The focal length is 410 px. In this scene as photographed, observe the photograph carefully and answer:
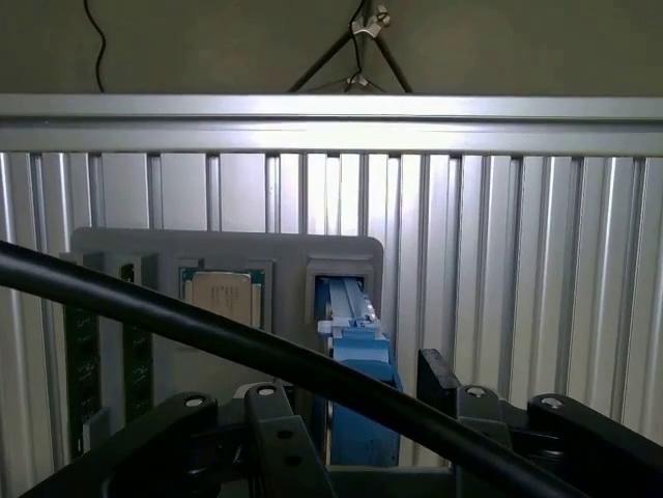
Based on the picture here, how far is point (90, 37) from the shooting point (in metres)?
1.083

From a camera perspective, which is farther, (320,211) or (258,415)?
(320,211)

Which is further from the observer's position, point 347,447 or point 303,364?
point 347,447

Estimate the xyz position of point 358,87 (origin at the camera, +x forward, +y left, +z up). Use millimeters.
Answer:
(930, -64, 379)

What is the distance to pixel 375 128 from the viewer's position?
0.266m

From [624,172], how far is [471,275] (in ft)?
0.398

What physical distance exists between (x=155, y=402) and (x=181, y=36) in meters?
1.092

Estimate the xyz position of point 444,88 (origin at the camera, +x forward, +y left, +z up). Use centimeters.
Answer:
(110.4, -31.0, 44.8)

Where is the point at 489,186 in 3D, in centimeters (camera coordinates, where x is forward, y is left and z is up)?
(26.9, -10.5, 4.4)

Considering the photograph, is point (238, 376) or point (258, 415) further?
point (238, 376)

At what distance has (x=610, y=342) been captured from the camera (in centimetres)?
27.8

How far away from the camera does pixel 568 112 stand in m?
0.263

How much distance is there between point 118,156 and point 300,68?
923mm

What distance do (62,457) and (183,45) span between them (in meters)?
1.079

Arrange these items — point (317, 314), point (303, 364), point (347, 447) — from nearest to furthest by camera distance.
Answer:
point (303, 364) < point (347, 447) < point (317, 314)

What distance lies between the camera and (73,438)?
0.835ft

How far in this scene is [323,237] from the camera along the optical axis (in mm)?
267

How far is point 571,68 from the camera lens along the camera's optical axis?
3.619ft

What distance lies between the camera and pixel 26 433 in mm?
290

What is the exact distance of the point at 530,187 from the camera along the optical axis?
26.9cm

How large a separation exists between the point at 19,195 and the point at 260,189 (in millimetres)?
163

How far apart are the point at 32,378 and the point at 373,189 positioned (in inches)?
10.76

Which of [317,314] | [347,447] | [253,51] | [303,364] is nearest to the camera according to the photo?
[303,364]
